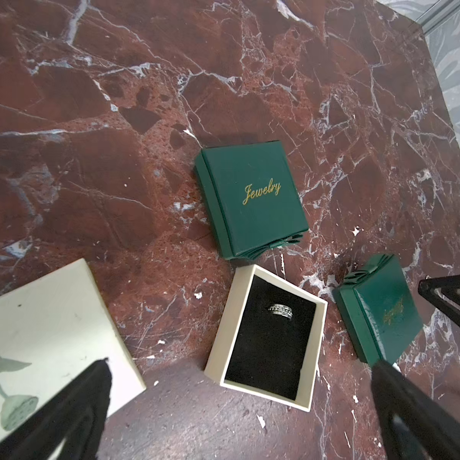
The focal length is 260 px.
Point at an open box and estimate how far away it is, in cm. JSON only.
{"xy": [232, 322], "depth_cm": 20.1}
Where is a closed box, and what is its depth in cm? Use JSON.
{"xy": [253, 199], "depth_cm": 21.8}
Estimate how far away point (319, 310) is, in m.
0.238
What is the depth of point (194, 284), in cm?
21.5
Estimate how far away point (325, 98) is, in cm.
35.4
